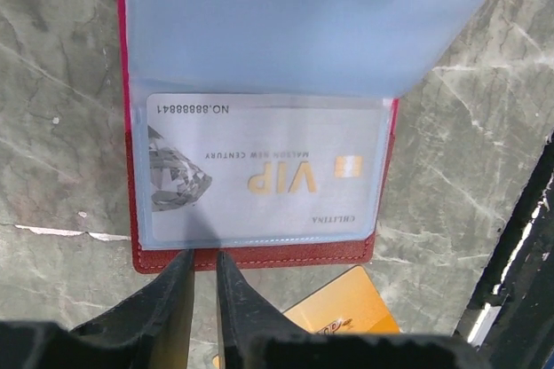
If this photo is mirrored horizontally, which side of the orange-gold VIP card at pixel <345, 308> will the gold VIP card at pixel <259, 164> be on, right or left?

right

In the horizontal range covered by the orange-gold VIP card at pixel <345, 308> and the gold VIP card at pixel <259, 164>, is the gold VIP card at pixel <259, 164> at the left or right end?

left

